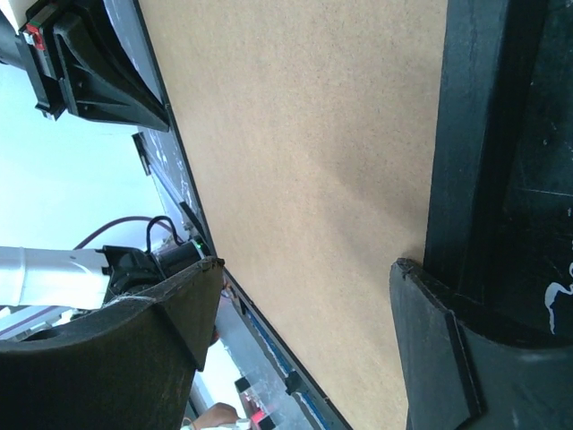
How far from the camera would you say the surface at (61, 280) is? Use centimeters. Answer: It's about 45.8 cm away.
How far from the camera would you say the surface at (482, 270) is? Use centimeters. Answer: It's about 11.8 cm away.
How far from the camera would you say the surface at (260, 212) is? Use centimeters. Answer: It's about 27.4 cm away.
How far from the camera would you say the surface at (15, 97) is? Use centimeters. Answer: It's about 60.9 cm away.
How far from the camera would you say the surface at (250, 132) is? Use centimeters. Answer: It's about 23.0 cm away.
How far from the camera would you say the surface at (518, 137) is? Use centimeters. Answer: It's about 9.6 cm away.
